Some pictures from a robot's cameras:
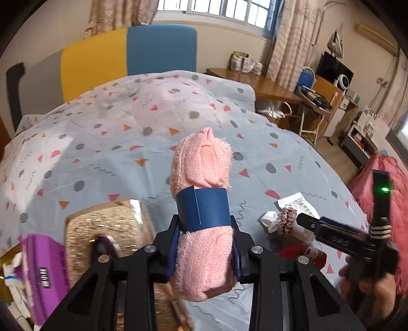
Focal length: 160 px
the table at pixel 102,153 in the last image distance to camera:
35 cm
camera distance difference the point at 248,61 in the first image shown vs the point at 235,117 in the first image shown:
45 cm
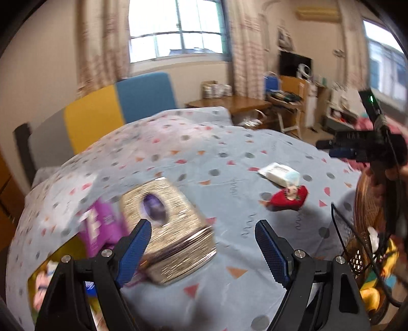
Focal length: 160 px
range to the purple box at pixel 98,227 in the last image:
18 cm
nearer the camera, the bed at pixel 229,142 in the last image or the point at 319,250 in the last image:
the point at 319,250 in the last image
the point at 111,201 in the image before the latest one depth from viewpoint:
27 cm
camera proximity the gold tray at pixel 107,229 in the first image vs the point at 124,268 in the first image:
the point at 124,268 in the first image
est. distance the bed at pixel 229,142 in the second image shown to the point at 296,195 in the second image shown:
36 cm
